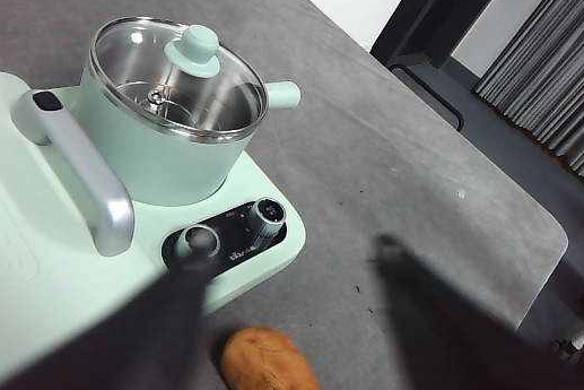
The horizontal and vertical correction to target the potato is 2.2 centimeters left and 23.7 centimeters down.
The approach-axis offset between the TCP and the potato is 20.0 centimeters.
